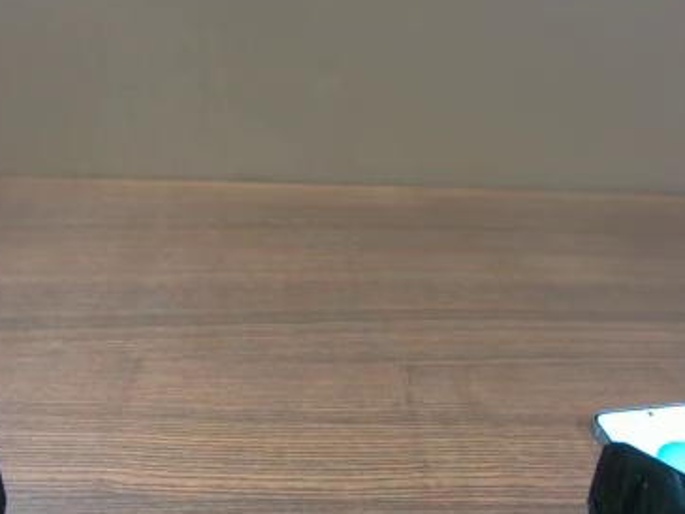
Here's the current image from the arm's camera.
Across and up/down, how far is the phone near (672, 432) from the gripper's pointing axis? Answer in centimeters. The sideways and vertical offset from the gripper's axis to the phone near (672, 432) is 20.1 cm to the right and 16.1 cm down.
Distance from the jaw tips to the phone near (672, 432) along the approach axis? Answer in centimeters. Roughly 18.6 cm.
